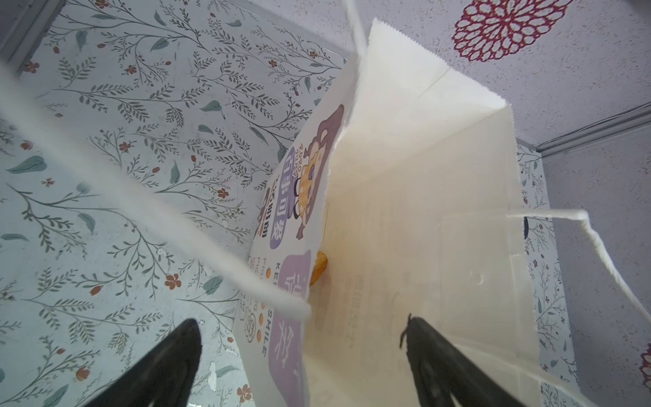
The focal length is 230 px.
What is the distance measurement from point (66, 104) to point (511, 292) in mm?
490

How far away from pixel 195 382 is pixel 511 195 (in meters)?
0.365

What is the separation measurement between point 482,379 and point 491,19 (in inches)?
23.75

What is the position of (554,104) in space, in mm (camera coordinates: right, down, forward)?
(629, -231, 580)

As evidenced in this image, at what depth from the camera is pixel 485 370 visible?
12.3cm

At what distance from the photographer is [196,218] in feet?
1.054

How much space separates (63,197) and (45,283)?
0.303ft

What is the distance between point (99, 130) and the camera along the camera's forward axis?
305mm

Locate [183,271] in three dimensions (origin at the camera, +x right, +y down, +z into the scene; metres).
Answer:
(-0.163, 0.086, 0.302)

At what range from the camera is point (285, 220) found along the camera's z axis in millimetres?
164

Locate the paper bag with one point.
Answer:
[422,176]

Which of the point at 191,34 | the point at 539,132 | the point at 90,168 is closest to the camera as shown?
the point at 90,168

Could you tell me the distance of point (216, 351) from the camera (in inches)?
11.61

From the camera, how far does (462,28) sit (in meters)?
0.453

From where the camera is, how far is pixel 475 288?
14.1 cm

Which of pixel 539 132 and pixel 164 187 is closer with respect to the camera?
pixel 164 187

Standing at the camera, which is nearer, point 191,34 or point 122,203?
point 122,203

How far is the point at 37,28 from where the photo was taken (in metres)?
0.308
